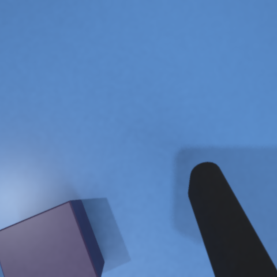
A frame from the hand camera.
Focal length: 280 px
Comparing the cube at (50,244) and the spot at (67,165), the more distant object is the spot at (67,165).
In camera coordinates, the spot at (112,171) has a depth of 13 centimetres.
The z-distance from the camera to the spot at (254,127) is 14 centimetres.
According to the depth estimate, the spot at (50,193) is 13 centimetres from the camera.
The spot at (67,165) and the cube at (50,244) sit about 4 centimetres from each other.
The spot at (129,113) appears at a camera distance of 14 centimetres.
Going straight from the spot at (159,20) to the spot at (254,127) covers 7 centimetres.
